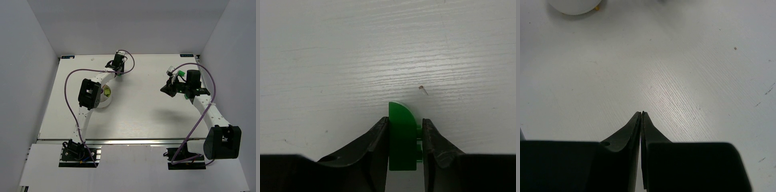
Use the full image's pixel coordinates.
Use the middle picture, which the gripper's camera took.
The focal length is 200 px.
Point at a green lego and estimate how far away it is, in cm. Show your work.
Pixel: (402, 149)
Opposite edges: (405, 106), (405, 170)
Size in the image = 170 - 106 = 64 px
Actual size ≈ 4.6 cm
Distance = focal length * actual size / size in the image = 200 * 4.6 / 64 = 14.4 cm
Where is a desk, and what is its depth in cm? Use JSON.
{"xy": [484, 37], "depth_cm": 16.3}
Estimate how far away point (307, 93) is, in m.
0.17
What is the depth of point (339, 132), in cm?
16.7
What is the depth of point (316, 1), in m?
0.17
